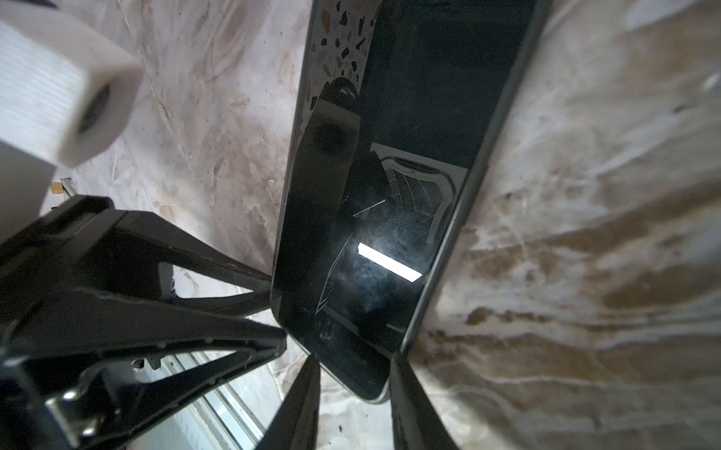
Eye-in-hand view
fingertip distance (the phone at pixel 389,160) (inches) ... 2.9
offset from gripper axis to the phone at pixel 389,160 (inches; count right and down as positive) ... 0.5, -2.6
